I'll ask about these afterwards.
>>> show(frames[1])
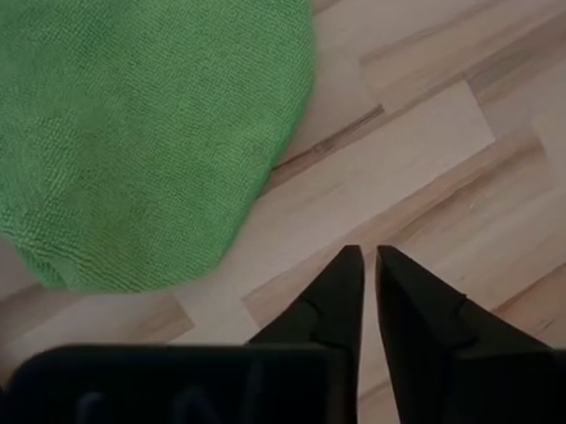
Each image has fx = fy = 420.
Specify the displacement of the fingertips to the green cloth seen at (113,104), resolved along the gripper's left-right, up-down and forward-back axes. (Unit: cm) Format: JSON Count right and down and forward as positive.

{"right_cm": -11.8, "down_cm": -2.9, "forward_cm": 10.8}

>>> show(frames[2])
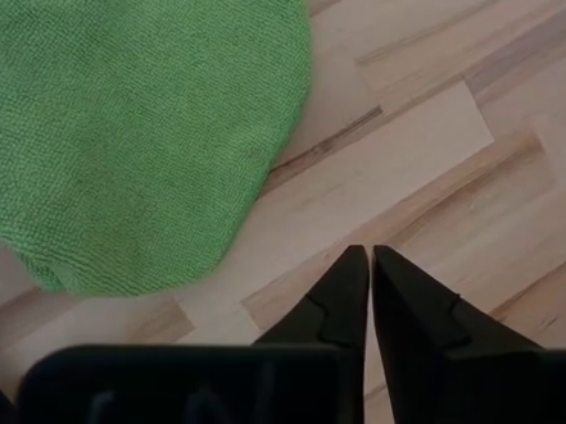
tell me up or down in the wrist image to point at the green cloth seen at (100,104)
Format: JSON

{"result": "up"}

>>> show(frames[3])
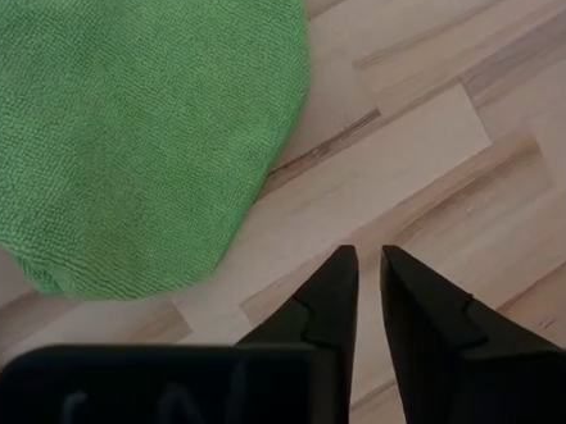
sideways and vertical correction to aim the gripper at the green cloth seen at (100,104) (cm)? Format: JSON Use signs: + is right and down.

{"right_cm": -12.3, "down_cm": -3.0}

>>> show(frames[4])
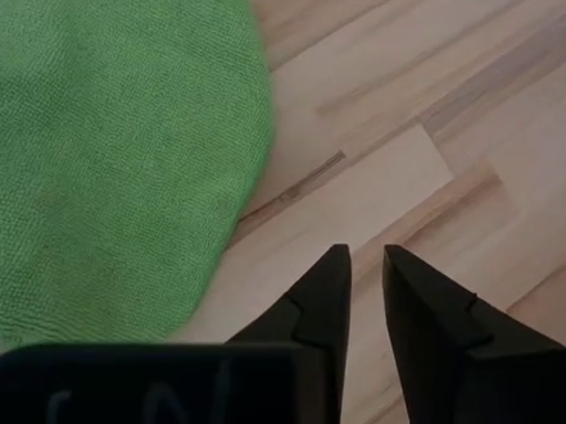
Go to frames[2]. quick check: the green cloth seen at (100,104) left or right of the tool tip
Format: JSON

{"result": "left"}

